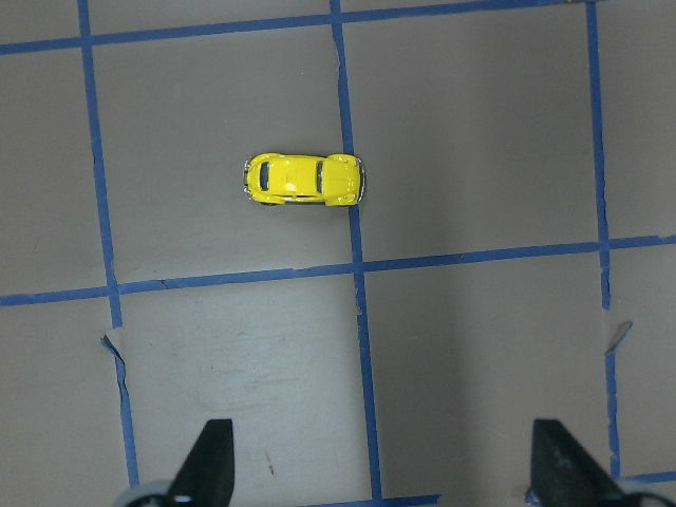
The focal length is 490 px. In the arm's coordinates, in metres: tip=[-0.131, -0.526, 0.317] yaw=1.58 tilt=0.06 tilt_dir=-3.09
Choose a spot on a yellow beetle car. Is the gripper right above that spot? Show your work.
Yellow beetle car: at (278, 179)
Where the gripper would land: (354, 299)
Offset right in the image ≈ -0.070 m
Offset up in the image ≈ 0.116 m
Image right, in the arm's axes = (cos(yaw), sin(yaw)) = (cos(1.58), sin(1.58)) = (-0.009, 1.000)
Image up, in the arm's axes = (-sin(yaw), cos(yaw)) = (-1.000, -0.009)
Move = offset right · image right + offset up · image up = -0.070 · (-0.009, 1.000) + 0.116 · (-1.000, -0.009) = (-0.115, -0.071) m
New position = tip + move = (-0.131, -0.526) + (-0.115, -0.071) = (-0.246, -0.597) m
Distance to move = √((-0.115)² + (-0.071)²) = 0.135 m
Lined up (within 0.02 m)? 0.135 ≥ 0.02, so no
